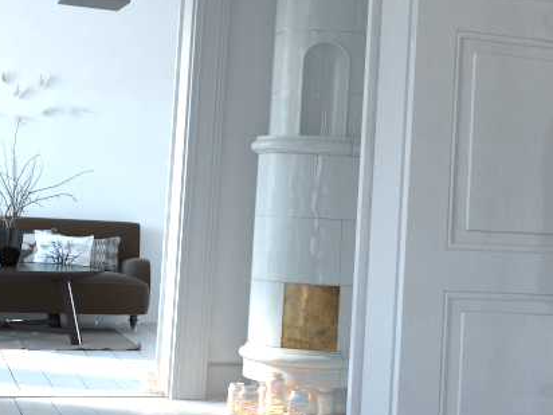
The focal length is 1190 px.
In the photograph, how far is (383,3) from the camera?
3.49m

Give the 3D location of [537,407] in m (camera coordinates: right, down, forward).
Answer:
(0.73, 0.56, 3.32)

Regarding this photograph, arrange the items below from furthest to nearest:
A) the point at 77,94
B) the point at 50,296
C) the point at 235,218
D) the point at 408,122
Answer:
the point at 77,94
the point at 50,296
the point at 235,218
the point at 408,122

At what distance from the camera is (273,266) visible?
5.87 m

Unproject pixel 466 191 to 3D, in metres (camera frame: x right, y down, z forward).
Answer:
(0.52, -0.04, 3.26)

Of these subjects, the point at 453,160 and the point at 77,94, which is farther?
the point at 77,94

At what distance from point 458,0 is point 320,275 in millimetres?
2697

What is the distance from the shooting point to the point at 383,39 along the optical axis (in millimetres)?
3478

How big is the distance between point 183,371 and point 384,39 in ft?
10.2

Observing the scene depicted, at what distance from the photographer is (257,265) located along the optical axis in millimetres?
5985

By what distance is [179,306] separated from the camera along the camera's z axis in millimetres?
6159

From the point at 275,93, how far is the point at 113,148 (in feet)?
14.1

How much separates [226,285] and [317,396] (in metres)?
0.83

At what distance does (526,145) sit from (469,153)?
178mm

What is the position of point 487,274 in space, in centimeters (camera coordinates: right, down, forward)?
(58, 19, 327)

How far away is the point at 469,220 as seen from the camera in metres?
3.26

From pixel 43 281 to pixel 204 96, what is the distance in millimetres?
3309

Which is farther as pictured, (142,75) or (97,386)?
(142,75)

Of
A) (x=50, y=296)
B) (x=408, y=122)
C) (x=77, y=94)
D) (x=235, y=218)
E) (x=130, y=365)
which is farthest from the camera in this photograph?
(x=77, y=94)

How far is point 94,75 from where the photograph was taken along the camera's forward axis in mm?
10038

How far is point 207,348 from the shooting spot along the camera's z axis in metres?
6.19

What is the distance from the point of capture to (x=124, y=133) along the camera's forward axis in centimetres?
1011

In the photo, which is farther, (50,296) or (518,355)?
(50,296)
